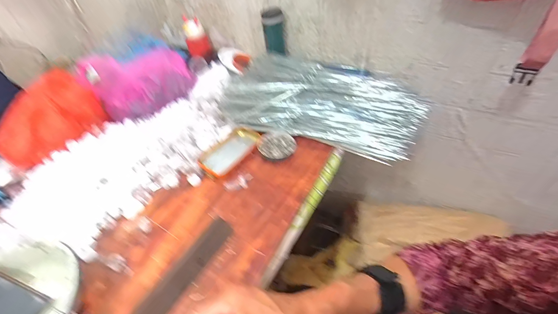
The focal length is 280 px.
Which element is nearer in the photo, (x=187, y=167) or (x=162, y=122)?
(x=187, y=167)

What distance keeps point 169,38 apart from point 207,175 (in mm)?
781

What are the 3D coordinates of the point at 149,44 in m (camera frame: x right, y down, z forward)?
(-0.488, -0.423, 1.059)

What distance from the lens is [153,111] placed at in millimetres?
740

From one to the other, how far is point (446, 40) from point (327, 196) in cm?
80.8

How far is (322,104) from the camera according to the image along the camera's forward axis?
0.67 m

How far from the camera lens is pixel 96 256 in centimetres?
49.0

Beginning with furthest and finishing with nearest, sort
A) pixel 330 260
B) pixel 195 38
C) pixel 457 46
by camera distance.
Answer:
pixel 330 260 → pixel 195 38 → pixel 457 46

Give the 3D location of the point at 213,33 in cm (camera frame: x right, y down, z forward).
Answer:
(-23.0, -43.1, 98.1)

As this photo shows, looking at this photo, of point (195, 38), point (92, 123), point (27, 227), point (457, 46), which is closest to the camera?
point (27, 227)

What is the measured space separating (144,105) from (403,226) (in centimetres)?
81.8

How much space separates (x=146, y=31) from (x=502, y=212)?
56.36 inches

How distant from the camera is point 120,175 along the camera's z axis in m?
0.60

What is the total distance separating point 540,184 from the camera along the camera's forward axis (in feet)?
2.50

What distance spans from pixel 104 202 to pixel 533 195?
108.0cm

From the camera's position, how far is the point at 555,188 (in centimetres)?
74.5

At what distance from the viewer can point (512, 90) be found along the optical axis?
0.66 metres

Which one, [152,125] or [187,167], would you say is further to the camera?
[152,125]

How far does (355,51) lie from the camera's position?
0.78 m

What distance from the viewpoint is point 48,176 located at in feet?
2.05

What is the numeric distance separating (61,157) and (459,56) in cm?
96.1

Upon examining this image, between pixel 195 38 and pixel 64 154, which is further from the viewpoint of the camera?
pixel 195 38

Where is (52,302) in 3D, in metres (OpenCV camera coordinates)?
(-0.348, 0.224, 0.432)
